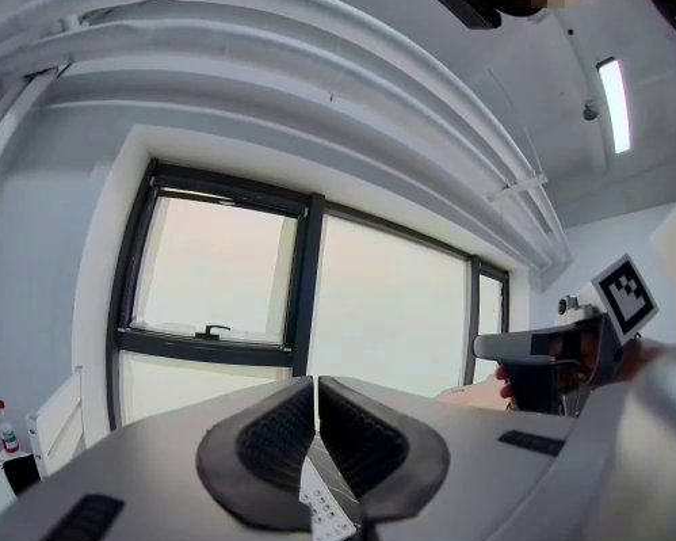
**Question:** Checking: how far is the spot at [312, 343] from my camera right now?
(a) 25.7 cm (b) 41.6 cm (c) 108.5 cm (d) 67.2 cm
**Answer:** (c)

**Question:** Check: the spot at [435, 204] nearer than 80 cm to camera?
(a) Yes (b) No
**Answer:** (b)

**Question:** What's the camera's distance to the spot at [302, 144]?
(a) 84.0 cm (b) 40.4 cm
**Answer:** (a)

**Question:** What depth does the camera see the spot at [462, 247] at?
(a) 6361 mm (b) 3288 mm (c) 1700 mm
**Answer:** (c)

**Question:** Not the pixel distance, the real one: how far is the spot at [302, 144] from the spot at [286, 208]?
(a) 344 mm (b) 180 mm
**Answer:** (a)

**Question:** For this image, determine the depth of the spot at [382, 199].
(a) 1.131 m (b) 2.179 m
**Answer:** (a)

